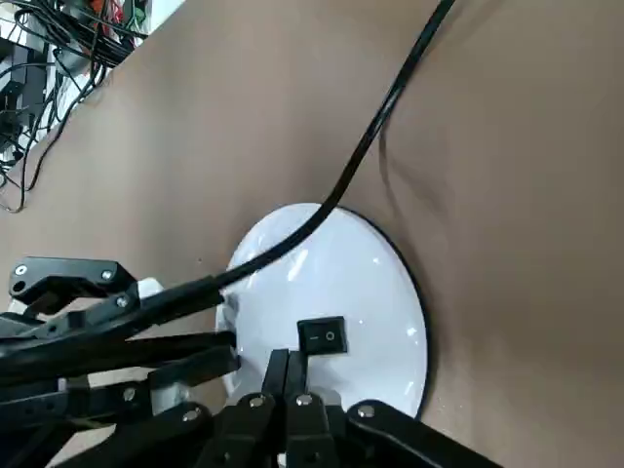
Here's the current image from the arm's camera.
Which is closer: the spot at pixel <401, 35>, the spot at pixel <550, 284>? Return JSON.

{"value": "spot at pixel <550, 284>"}

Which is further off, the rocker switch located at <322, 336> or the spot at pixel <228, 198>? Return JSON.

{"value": "spot at pixel <228, 198>"}

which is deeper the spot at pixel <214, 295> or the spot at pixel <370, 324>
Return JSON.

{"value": "spot at pixel <214, 295>"}

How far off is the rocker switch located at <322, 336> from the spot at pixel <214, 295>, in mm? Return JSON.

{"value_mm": 59}

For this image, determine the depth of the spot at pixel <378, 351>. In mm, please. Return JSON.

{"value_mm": 163}

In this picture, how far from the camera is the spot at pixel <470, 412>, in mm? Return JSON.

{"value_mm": 144}

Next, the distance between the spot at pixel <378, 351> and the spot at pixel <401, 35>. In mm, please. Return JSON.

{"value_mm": 147}

